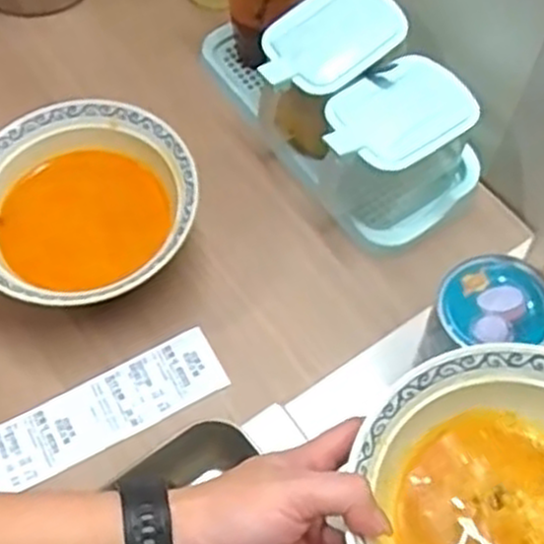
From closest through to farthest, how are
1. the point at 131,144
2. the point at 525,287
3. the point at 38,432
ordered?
1. the point at 525,287
2. the point at 38,432
3. the point at 131,144

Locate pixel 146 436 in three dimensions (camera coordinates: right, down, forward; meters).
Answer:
(-0.096, 0.125, 0.594)

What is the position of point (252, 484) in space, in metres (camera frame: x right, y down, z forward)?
(-0.009, 0.103, 0.379)

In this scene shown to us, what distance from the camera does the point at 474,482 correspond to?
44.6cm

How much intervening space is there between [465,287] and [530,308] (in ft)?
0.134

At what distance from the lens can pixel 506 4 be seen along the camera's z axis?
25.11 inches

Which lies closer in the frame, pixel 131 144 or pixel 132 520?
pixel 132 520

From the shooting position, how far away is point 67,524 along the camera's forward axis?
361 mm

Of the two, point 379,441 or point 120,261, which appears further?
point 120,261

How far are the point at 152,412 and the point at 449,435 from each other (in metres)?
0.242

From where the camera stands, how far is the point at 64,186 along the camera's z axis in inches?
25.64

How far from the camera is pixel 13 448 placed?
23.10 inches

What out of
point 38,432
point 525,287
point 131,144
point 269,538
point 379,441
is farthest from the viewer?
point 131,144

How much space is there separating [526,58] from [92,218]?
362 millimetres

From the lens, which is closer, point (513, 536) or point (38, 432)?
point (513, 536)

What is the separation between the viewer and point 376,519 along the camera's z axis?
380mm

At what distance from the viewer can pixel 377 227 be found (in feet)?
2.204

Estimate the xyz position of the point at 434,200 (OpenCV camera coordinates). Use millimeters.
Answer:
(135, -59, 673)

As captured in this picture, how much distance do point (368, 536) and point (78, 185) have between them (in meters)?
0.392

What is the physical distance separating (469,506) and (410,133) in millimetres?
285

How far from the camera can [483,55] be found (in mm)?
650

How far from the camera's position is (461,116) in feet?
1.991

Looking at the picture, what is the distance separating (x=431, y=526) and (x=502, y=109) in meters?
0.357
